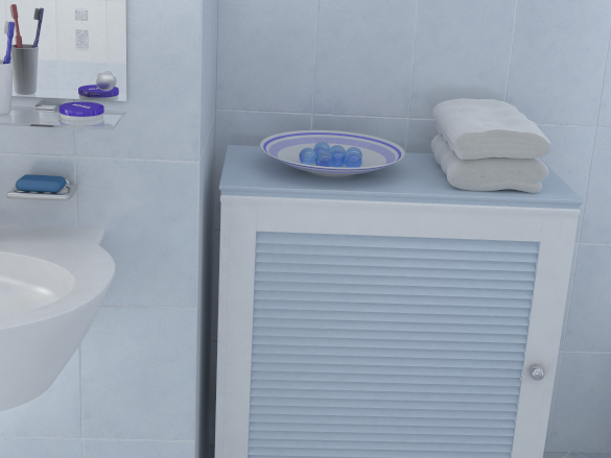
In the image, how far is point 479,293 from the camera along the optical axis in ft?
7.07

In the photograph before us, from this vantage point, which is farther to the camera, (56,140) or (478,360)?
(478,360)

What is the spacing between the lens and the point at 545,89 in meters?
2.41

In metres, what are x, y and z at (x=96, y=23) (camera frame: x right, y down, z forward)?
(-0.41, -0.40, 1.82)

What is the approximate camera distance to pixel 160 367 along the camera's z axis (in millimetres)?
2084

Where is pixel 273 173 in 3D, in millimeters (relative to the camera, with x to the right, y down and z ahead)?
(-75, -129, 2151)

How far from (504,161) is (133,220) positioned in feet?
2.72

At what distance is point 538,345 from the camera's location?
2.20 meters

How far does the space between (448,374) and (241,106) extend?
2.81 ft

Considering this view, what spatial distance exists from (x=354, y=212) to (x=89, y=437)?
31.2 inches

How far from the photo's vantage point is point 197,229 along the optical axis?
1977mm

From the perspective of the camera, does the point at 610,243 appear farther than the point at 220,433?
Yes

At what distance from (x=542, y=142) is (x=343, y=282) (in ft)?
1.80

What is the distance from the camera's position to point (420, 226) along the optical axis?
209 centimetres

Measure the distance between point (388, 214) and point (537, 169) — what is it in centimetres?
35

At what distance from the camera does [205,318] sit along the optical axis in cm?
233

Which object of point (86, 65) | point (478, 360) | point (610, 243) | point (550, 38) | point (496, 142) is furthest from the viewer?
point (610, 243)

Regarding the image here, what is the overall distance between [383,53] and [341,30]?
0.13m

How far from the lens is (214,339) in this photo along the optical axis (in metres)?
2.63

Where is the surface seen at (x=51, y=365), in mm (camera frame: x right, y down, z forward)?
(-447, 240, 1654)

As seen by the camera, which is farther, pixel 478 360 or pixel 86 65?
pixel 478 360

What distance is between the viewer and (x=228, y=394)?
222cm

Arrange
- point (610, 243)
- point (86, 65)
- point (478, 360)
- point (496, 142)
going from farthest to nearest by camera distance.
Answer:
point (610, 243) → point (478, 360) → point (496, 142) → point (86, 65)
